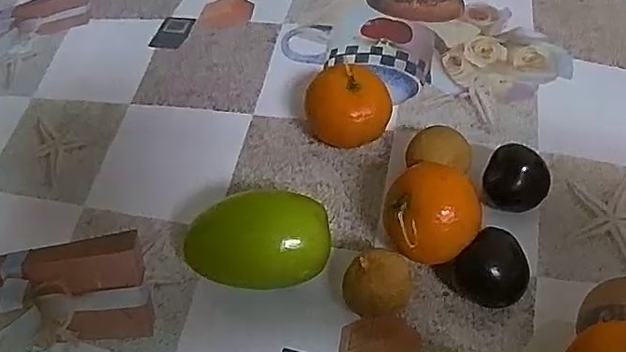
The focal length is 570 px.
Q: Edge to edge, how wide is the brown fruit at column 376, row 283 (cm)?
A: Looks like 2.5 cm.
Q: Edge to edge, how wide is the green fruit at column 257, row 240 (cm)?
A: Looks like 3.5 cm.
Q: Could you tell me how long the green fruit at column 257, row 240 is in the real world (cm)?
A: Looks like 5.4 cm.
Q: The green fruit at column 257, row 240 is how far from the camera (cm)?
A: 20.0 cm.
